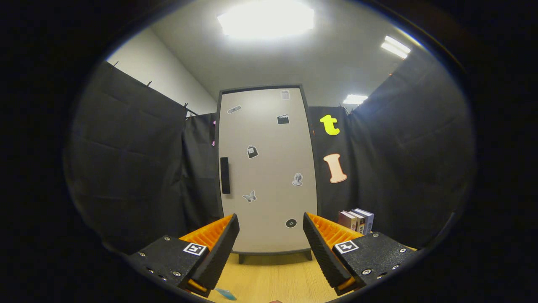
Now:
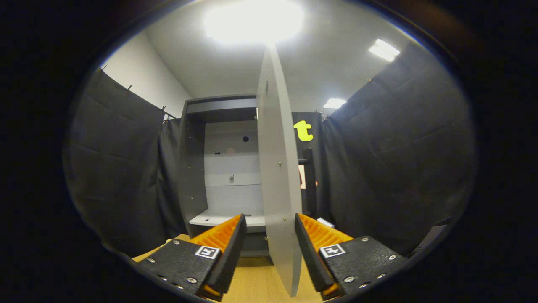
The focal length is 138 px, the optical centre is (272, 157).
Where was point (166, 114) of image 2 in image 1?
[189, 111]
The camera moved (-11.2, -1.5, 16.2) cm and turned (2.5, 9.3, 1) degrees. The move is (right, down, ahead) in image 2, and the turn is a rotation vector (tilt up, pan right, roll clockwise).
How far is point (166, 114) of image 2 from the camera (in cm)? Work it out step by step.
Match in image 1: (189, 111)
Lens distortion: too large to triangulate
Estimated depth ≈ 122.9 cm
